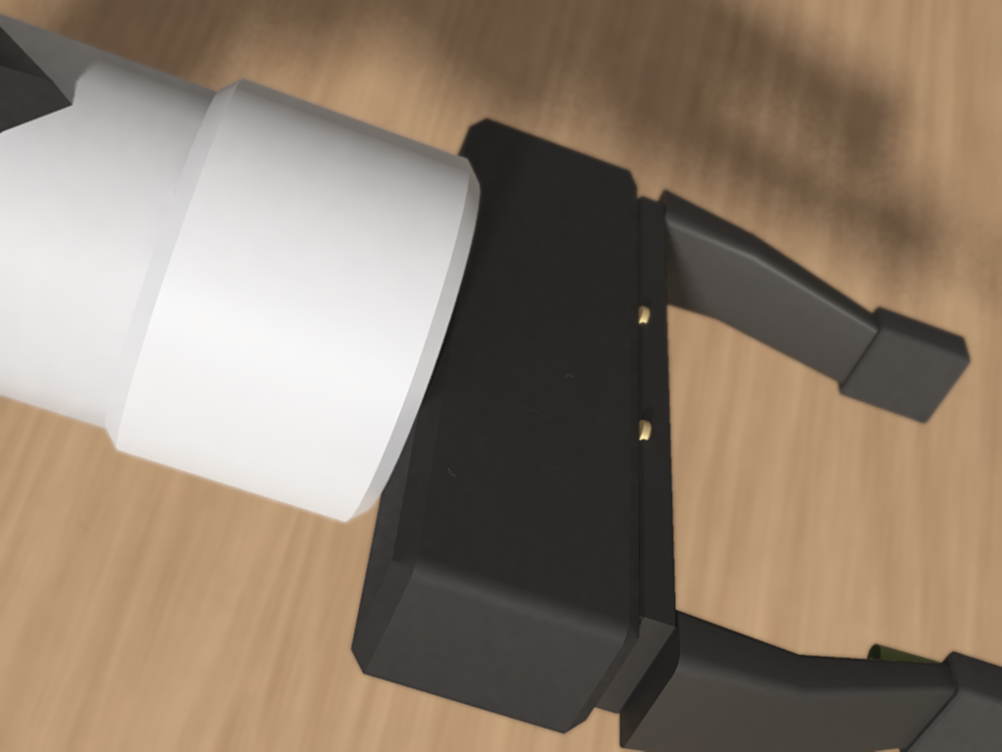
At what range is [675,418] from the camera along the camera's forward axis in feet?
1.601

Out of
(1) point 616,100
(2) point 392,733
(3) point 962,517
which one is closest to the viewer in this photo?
(2) point 392,733

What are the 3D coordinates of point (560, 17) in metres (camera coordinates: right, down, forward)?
(0.023, -0.137, 0.585)

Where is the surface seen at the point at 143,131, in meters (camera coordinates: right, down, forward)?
(-0.057, -0.039, 0.243)

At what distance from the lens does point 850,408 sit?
0.488m

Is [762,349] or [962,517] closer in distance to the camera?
[962,517]

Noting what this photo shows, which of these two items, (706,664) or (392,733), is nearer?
(706,664)

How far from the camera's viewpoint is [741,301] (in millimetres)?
332

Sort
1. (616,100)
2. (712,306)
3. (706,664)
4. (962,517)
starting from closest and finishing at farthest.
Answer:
1. (706,664)
2. (712,306)
3. (962,517)
4. (616,100)

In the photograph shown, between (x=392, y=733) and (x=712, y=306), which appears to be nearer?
(x=712, y=306)

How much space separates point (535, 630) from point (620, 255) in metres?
0.099

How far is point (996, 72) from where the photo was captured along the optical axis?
56.3cm

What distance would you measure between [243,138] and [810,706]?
0.125m

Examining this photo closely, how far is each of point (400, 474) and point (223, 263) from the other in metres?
0.043

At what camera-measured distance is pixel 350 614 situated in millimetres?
455

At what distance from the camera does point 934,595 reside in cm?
45.3

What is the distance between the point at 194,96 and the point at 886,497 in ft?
0.942

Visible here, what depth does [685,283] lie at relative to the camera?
0.331 meters

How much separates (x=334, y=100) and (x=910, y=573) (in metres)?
0.267

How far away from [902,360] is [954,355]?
11mm

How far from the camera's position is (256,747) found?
0.434 m

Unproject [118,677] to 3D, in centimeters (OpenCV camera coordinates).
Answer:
(-11.1, 8.8, 44.7)

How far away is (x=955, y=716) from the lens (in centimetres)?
24.7
